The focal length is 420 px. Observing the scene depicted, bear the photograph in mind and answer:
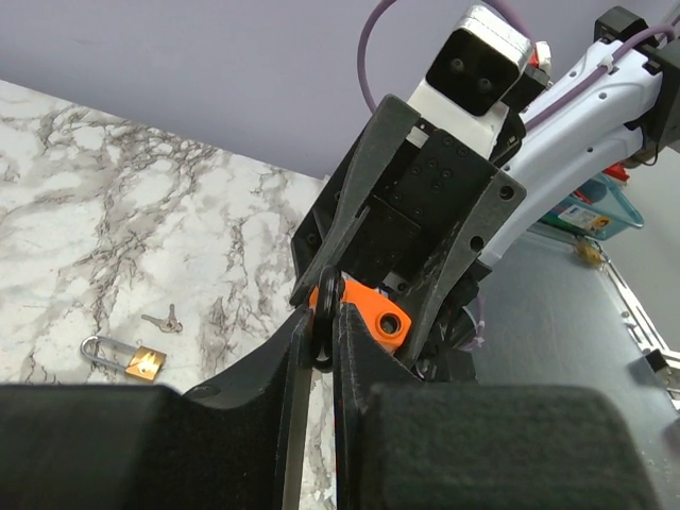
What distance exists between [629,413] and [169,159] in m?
0.773

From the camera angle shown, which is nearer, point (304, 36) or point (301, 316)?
point (301, 316)

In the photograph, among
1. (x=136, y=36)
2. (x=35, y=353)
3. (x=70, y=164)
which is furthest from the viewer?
(x=136, y=36)

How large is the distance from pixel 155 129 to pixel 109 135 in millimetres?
71

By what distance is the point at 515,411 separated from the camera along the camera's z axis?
3.2 centimetres

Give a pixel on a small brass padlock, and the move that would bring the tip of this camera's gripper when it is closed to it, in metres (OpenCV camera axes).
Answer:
(147, 361), offset (-0.177, 0.076, 0.238)

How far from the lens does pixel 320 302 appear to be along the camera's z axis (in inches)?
5.56

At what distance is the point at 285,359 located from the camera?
0.092m

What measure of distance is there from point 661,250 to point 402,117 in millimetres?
1487

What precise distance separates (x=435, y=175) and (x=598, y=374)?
1.898 ft

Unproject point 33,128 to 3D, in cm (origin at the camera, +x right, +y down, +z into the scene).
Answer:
(-41.3, -17.6, 54.7)

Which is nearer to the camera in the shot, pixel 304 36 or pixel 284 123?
pixel 304 36

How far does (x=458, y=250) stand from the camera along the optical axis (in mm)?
211

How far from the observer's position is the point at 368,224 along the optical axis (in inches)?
9.67

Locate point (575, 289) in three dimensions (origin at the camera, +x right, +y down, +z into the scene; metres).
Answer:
(0.440, 0.055, 0.786)

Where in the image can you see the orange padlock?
(368, 311)

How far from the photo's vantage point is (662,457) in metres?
0.575

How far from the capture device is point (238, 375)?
8.2 cm

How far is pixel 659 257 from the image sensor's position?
132.0 centimetres
